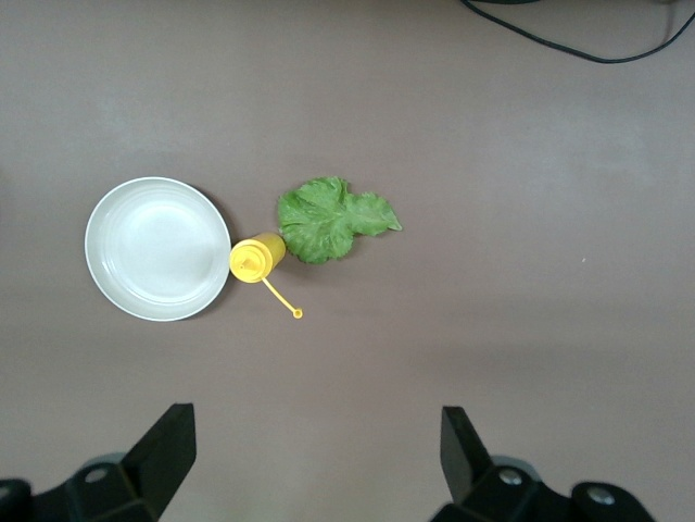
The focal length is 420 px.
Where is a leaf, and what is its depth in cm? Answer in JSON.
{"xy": [321, 216], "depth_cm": 58.2}
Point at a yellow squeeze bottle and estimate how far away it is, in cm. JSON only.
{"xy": [254, 256], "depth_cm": 44.9}
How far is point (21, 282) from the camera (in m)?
0.598
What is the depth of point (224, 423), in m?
0.639
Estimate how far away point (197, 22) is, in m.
0.550
